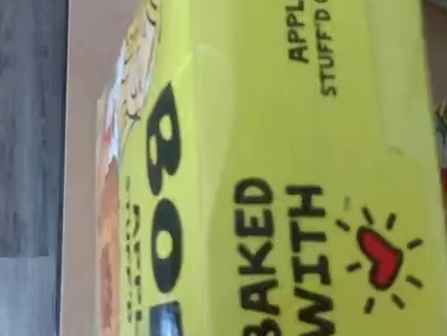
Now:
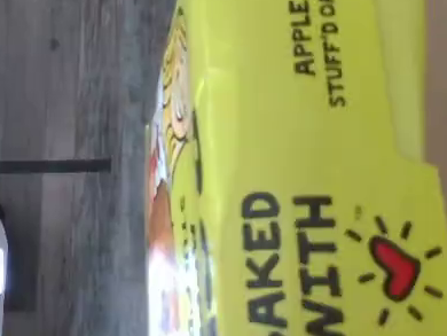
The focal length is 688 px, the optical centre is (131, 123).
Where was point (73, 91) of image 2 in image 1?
out of view
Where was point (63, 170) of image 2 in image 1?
out of view
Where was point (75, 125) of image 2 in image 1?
out of view
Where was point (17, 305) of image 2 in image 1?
out of view
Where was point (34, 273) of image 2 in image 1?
out of view
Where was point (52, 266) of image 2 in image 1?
out of view
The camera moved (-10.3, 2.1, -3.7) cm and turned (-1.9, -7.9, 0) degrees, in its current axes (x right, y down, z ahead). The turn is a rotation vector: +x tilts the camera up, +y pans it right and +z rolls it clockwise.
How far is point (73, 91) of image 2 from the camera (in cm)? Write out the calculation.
In image 1: out of view, so can't triangulate
Depth by eye: about 107.6 cm
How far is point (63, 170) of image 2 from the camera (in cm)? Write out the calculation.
In image 1: out of view, so can't triangulate
Depth by eye: about 104.5 cm
